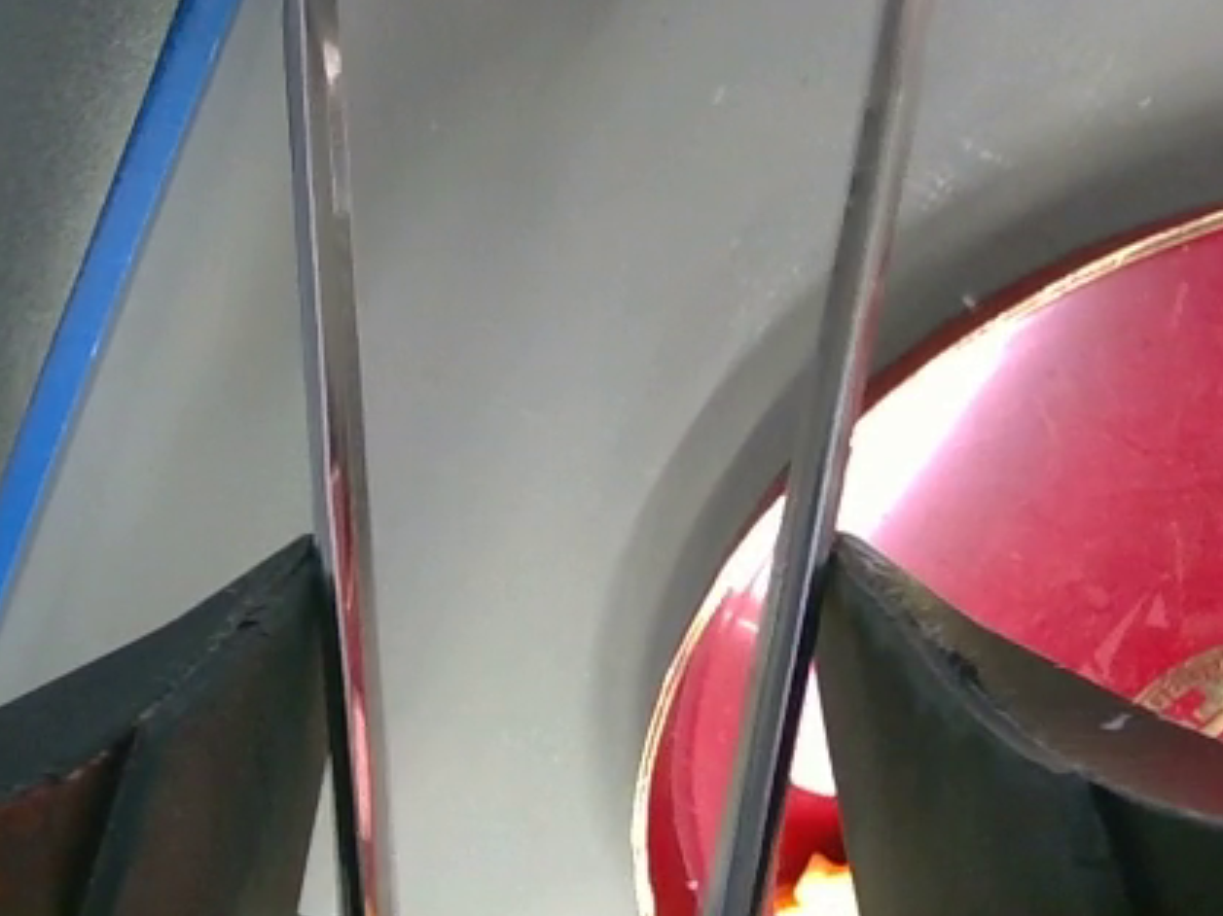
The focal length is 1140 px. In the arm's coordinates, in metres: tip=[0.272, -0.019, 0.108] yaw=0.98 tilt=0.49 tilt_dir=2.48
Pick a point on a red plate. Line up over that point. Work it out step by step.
Red plate: at (1189, 471)
Going straight down, the gripper lands at: (563, 333)
Error right in the picture: about 0.136 m
Error up in the picture: about -0.033 m
Picture right, in the arm's axes = (cos(yaw), sin(yaw)) = (cos(0.98), sin(0.98)) = (0.557, 0.830)
Picture up, in the arm's axes = (-sin(yaw), cos(yaw)) = (-0.830, 0.557)
Move = error right * picture right + error up * picture up = 0.136 * (0.557, 0.830) + (-0.033) * (-0.830, 0.557) = (0.103, 0.094) m
New position = tip + move = (0.272, -0.019) + (0.103, 0.094) = (0.375, 0.075) m
Distance to move = sqrt(0.103^2 + 0.094^2) = 0.139 m
Lined up before the move (within 0.02 m)? 0.139 >= 0.02, so no
